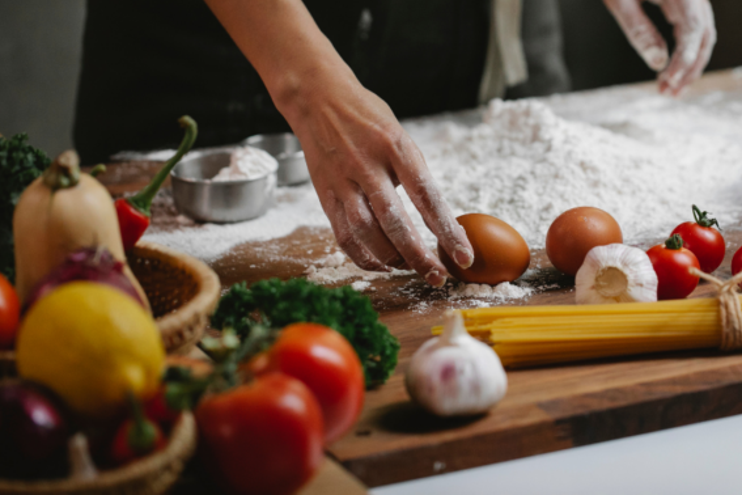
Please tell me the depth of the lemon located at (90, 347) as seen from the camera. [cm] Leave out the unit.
57.5
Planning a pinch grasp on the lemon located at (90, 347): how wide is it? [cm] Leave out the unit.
5.9
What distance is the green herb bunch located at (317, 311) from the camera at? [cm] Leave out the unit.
68.5
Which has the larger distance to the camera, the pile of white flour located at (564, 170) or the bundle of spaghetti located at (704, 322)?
pile of white flour
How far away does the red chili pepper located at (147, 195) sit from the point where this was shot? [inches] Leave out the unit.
28.7
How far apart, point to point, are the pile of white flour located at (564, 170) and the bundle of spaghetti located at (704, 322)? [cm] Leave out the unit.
25.9
